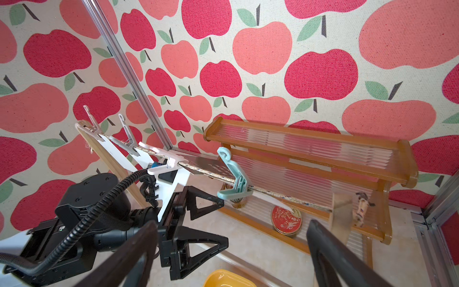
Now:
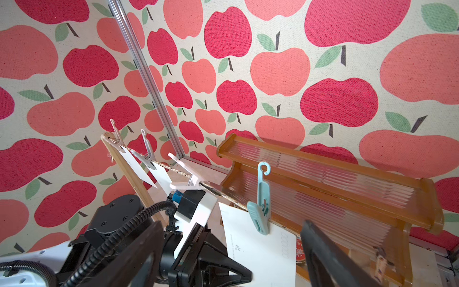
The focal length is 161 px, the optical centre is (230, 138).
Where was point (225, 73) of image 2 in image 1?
[207, 54]
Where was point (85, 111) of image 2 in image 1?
[56, 104]
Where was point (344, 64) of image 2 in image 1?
[325, 35]
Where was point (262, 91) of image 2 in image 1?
[246, 71]
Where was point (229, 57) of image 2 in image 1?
[209, 37]
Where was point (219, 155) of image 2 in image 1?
[206, 139]
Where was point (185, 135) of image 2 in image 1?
[171, 125]
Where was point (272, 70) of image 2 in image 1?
[254, 47]
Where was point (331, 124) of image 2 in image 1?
[315, 99]
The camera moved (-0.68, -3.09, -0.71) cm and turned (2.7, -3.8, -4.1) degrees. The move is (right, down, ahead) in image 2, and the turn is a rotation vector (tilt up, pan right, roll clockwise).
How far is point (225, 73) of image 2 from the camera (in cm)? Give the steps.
Match in image 1: (207, 54)
Lens distortion: small, but non-square pixels can throw off triangulation
Depth by eye ≈ 61.1 cm
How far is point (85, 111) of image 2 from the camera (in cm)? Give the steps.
Match in image 1: (56, 104)
Lens distortion: small
Without the rotation = (56, 104) rotated by (-2.7, 3.8, 4.1) degrees = (81, 103)
Disparity in y = 103 - 111 = -8 px, too small to triangulate
Depth by eye ≈ 66.4 cm
